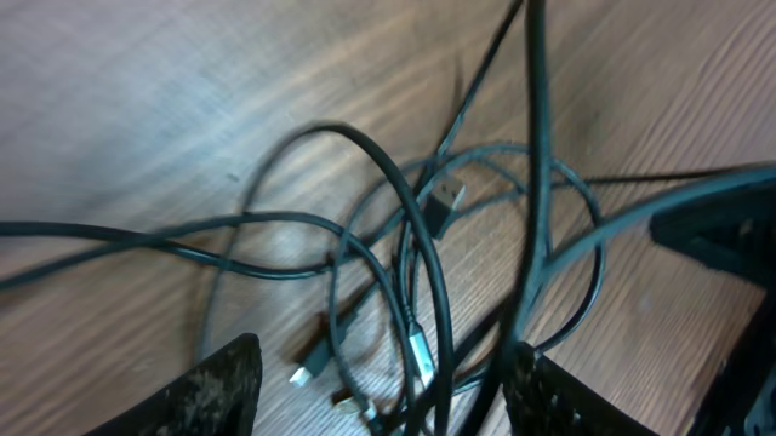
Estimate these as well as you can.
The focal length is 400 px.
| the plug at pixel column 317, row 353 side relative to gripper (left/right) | left |
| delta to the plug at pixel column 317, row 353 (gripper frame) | left 3.2 cm, down 6.2 cm, forward 6.4 cm |
